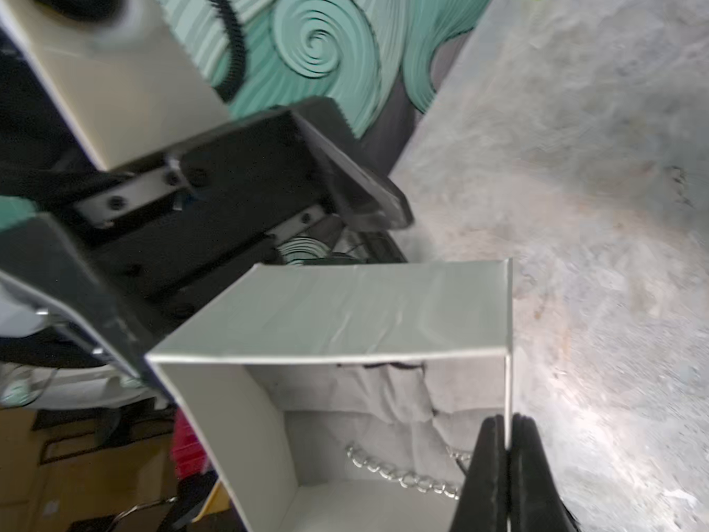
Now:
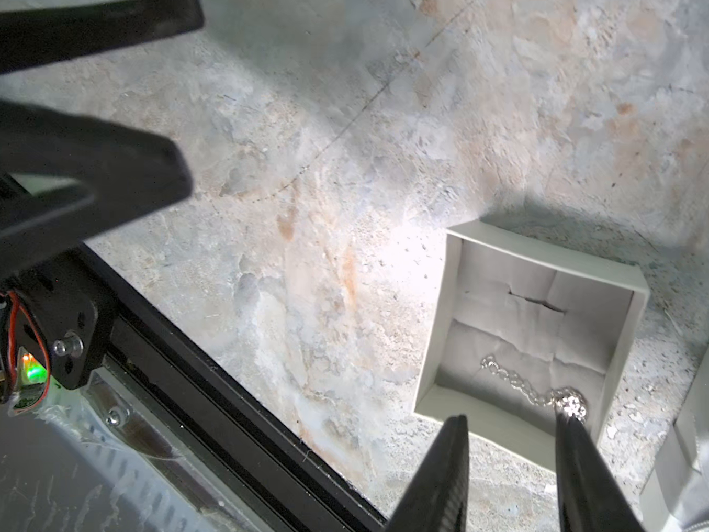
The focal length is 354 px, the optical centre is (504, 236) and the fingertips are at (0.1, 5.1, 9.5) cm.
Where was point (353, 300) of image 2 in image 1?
[565, 356]
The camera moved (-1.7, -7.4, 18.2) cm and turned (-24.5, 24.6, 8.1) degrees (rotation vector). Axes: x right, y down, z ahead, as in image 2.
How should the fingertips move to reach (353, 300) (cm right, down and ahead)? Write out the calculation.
In image 1: (565, 356)
Lens distortion: small, but non-square pixels can throw off triangulation
Depth: about 17.7 cm
Right of the camera: about -7.6 cm
Down from the camera: about 3.0 cm
From the fingertips = (right, down, depth) - fingertips = (-7.6, 3.0, 17.7) - (0.1, 5.1, 9.5) = (-7.7, -2.1, 8.2) cm
Between the fingers? no
